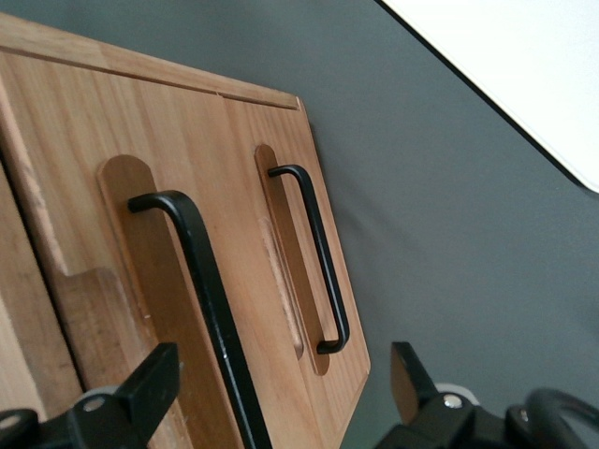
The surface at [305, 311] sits 315mm from the camera.
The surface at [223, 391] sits 201mm from the camera.
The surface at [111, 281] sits 161mm from the camera.
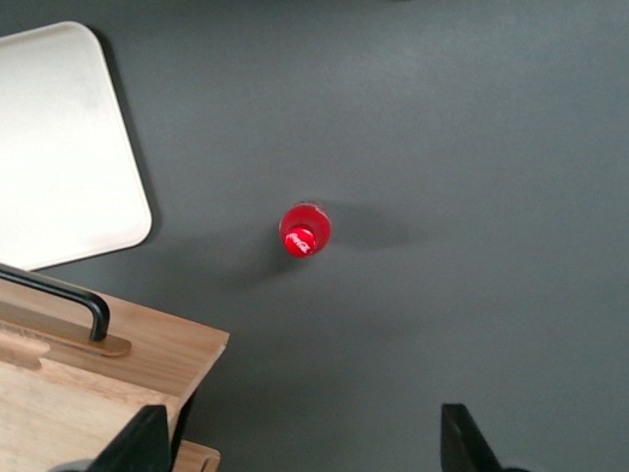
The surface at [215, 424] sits 630mm from the camera.
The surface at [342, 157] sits 579mm from the camera.
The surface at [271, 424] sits 628mm from the camera.
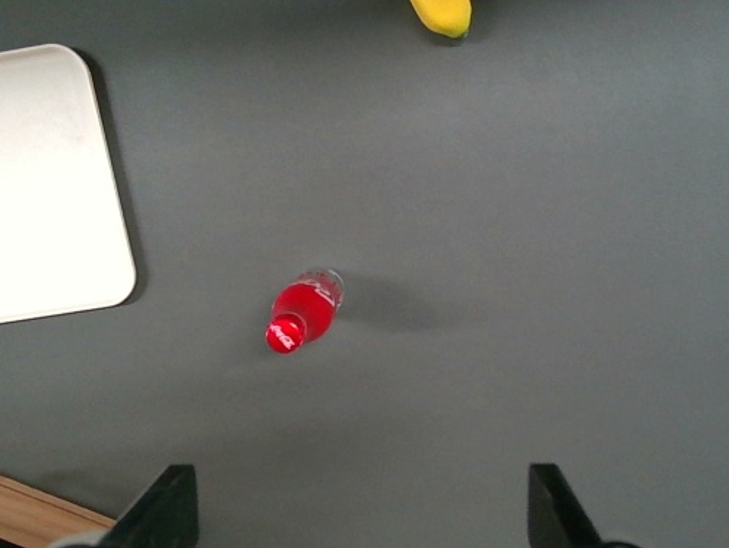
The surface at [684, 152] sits 568mm from the camera.
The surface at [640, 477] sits 619mm from the camera.
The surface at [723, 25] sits 549mm from the camera.
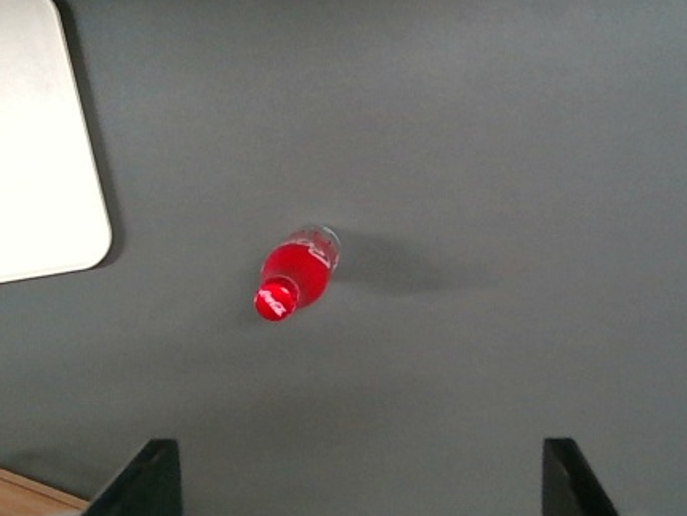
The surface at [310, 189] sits 598mm from the camera.
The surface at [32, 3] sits 586mm from the camera.
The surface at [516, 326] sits 606mm from the camera.
